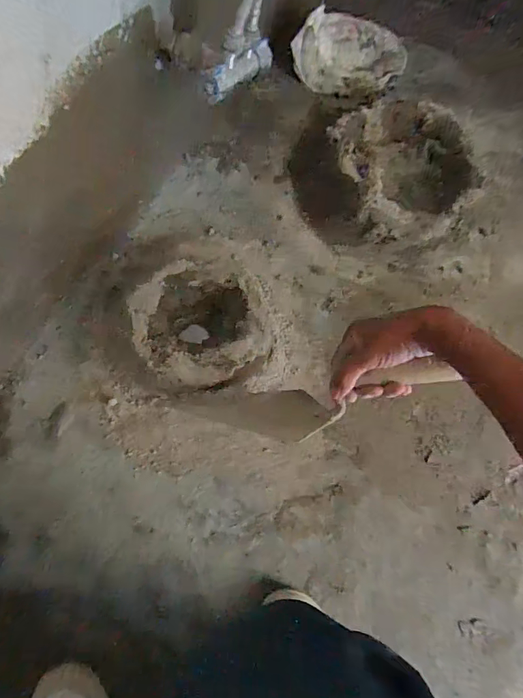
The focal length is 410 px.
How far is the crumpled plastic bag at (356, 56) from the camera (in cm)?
69.3
